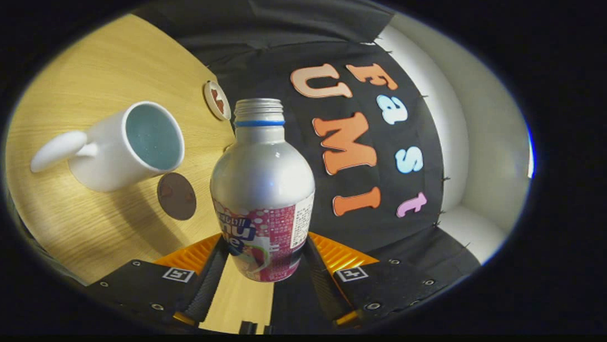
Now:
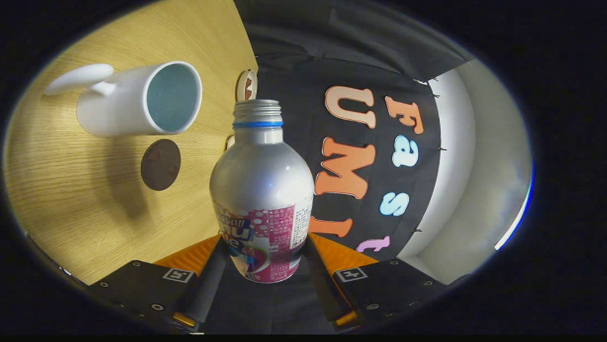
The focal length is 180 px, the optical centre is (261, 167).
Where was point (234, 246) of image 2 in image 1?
on the gripper
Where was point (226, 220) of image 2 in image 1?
on the gripper
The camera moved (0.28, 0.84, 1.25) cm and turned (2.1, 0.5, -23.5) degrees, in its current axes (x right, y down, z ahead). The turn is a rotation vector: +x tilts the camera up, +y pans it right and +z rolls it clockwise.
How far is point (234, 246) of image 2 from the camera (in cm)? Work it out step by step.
Match in image 1: it moves with the camera, so can't triangulate
Depth ≈ 11.3 cm
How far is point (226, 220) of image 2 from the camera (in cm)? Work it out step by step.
Match in image 1: it moves with the camera, so can't triangulate
Depth ≈ 10.5 cm
